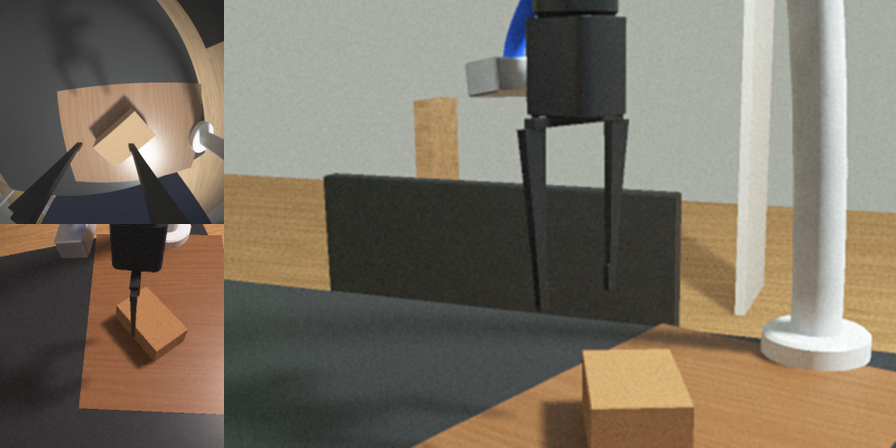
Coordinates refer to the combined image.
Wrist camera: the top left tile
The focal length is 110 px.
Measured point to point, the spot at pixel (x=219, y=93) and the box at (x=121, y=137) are 148.8 cm apart.
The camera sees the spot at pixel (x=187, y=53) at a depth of 20.2 cm.
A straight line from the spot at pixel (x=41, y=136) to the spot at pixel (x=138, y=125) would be 24.6 cm long.
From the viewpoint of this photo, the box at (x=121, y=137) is 19.3 cm away.
